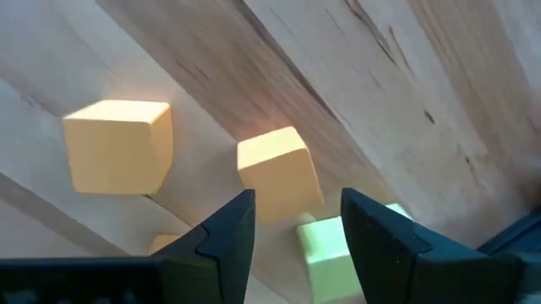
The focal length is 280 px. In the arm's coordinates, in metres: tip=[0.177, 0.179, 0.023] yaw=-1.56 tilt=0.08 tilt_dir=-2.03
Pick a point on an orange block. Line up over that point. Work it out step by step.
Orange block: pixel (275, 165)
Where the gripper would land: (300, 190)
Offset right in the image ≈ -0.010 m
Offset up in the image ≈ 0.012 m
Image right, in the arm's axes = (cos(yaw), sin(yaw)) = (cos(-1.56), sin(-1.56)) = (0.011, -1.000)
Image up, in the arm's axes = (-sin(yaw), cos(yaw)) = (1.000, 0.011)
Move = offset right × image right + offset up × image up = -0.010 × (0.011, -1.000) + 0.012 × (1.000, 0.011) = (0.012, 0.010) m
New position = tip + move = (0.177, 0.179) + (0.012, 0.010) = (0.189, 0.189) m
Length of the move = √(0.012² + 0.010²) = 0.016 m
Already lined up (within 0.02 m)? 0.016 < 0.02, so yes
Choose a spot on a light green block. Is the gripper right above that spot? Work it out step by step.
Light green block: pixel (335, 284)
Where the gripper would land: (300, 190)
Offset right in the image ≈ 0.019 m
Offset up in the image ≈ -0.053 m
Image right, in the arm's axes = (cos(yaw), sin(yaw)) = (cos(-1.56), sin(-1.56)) = (0.011, -1.000)
Image up, in the arm's axes = (-sin(yaw), cos(yaw)) = (1.000, 0.011)
Move = offset right × image right + offset up × image up = 0.019 × (0.011, -1.000) + (-0.053) × (1.000, 0.011) = (-0.053, -0.020) m
New position = tip + move = (0.177, 0.179) + (-0.053, -0.020) = (0.124, 0.159) m
Length of the move = √((-0.053)² + (-0.020)²) = 0.057 m
Lined up (within 0.02 m)? 0.057 ≥ 0.02, so no
